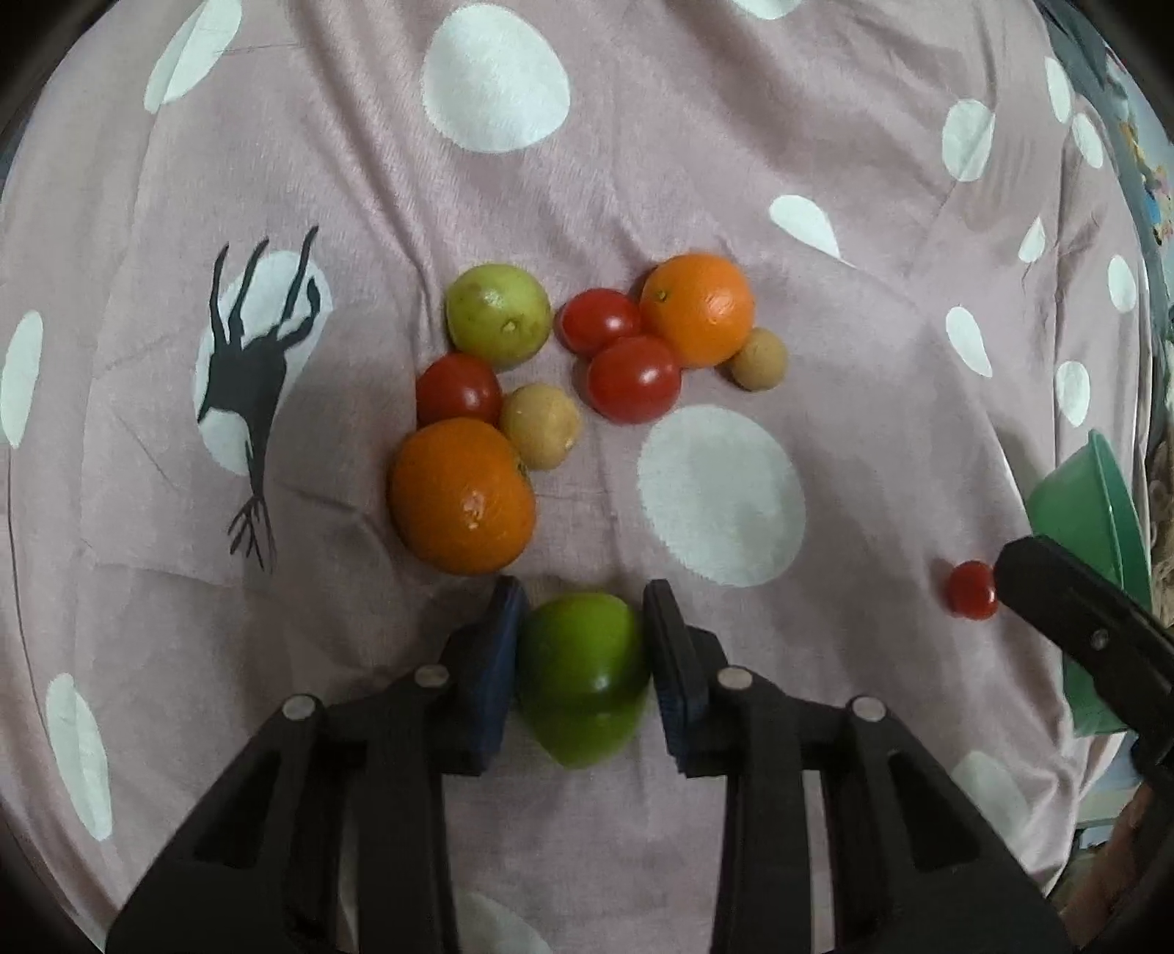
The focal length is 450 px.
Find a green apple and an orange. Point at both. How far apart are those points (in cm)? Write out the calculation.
Green apple: at (580, 647), depth ≈ 9.7 cm
Orange: at (458, 488), depth ≈ 10.0 cm
Difference across the image ≈ 4.5 cm
Depth difference = 10.0 − 9.7 = 0.3 cm
Straight-line distance = √(difference across the image² + depth difference²) = √(4.5² + 0.3²) = 4.5 cm
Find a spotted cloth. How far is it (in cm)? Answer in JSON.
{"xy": [907, 180], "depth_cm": 19.2}
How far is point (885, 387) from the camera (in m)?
0.190
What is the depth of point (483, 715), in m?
0.072
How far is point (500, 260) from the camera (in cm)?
15.5
